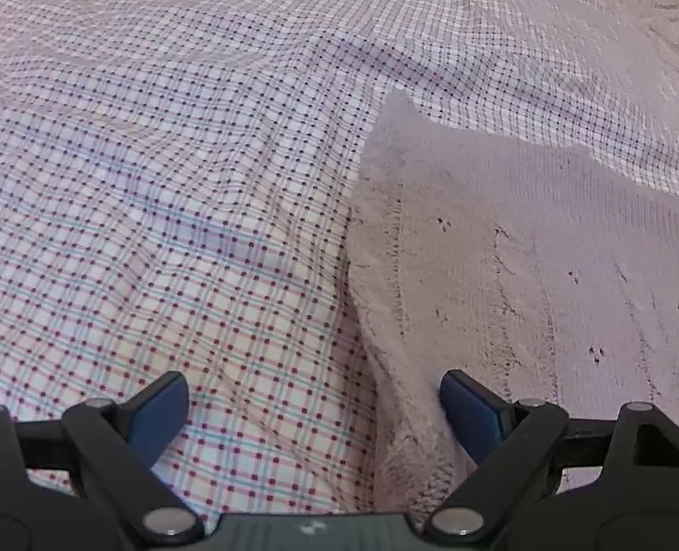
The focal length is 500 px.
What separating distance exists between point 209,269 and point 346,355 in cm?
6.4

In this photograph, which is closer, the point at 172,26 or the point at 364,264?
the point at 364,264

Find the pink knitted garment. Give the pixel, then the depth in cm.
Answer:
(573, 302), 20.9 cm

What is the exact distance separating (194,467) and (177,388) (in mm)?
37

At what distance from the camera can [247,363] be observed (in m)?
0.173

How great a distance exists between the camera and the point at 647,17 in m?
0.747

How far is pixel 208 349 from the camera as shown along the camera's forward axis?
0.172 m

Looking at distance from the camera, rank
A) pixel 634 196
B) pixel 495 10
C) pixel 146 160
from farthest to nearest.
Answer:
pixel 495 10, pixel 634 196, pixel 146 160

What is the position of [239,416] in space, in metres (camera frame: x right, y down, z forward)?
(-0.033, 0.047, 0.158)

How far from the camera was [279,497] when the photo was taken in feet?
0.470

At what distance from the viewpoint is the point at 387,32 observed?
333mm

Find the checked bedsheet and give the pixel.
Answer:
(95, 170)

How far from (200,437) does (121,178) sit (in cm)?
12.4

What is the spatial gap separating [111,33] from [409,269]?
0.242 meters

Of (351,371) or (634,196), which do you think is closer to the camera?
(351,371)

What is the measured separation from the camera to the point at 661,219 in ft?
0.877

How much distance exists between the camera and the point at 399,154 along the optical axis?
0.250m

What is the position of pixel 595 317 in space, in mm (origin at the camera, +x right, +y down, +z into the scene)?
(118, 19, 206)

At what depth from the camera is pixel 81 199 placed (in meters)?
0.196
